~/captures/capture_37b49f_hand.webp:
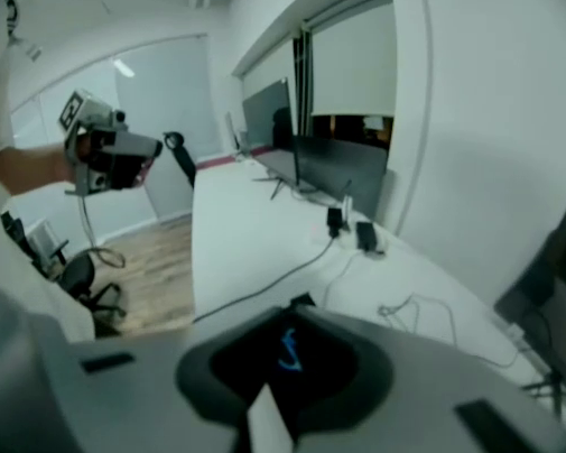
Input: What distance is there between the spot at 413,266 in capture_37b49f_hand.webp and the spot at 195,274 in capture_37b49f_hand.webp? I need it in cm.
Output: 58.2 centimetres
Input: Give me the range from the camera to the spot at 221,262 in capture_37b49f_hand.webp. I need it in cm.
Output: 44.4 centimetres
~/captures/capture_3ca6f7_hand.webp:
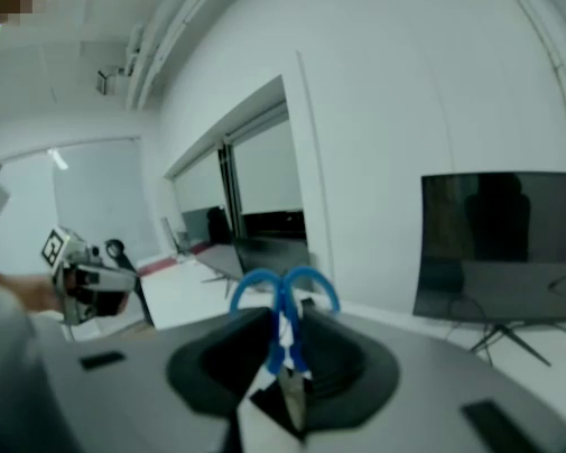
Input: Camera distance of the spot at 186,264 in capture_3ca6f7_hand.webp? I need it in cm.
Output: 142.6 centimetres
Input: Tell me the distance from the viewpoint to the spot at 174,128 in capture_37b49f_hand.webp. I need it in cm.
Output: 177.0 centimetres
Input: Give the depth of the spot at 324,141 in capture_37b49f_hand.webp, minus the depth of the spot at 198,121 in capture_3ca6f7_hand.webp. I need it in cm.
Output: -49.9 centimetres
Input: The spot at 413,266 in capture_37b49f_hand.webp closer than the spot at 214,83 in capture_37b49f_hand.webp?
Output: yep
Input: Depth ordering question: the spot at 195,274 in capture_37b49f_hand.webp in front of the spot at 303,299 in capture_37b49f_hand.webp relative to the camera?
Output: nope
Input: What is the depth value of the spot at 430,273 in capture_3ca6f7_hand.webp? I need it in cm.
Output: 30.7 centimetres
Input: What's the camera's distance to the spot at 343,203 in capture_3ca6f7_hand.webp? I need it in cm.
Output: 62.4 centimetres
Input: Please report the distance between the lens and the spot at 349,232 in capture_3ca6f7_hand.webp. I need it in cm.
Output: 63.6 centimetres
